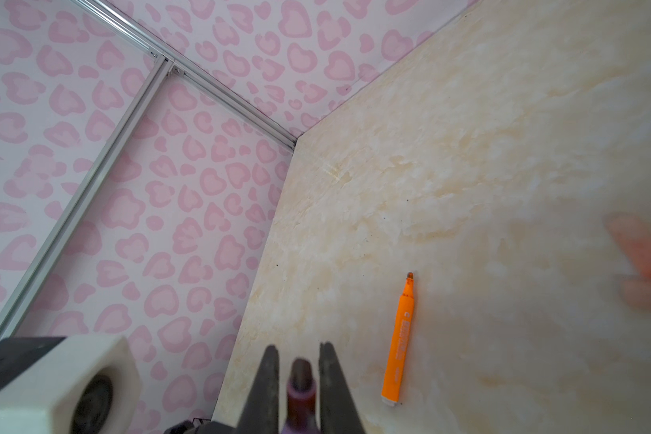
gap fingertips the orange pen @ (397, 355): 216 millimetres.
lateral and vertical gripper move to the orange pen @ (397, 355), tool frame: Right by 103 millimetres; down by 153 millimetres.
